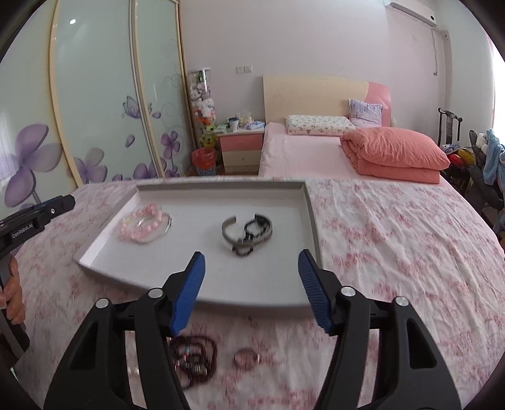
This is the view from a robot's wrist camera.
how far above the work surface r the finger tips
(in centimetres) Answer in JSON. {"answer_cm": 8.1}
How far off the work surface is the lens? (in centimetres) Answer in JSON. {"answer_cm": 18.5}
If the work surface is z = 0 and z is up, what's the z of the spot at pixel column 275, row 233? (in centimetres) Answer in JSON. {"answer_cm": 0.0}
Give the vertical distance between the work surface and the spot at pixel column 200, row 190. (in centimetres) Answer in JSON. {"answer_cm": 1.9}
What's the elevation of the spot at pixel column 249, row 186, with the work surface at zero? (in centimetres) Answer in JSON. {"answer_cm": 2.5}
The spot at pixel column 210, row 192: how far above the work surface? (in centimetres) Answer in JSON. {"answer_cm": 1.6}
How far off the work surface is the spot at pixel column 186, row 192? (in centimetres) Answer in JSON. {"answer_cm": 1.7}
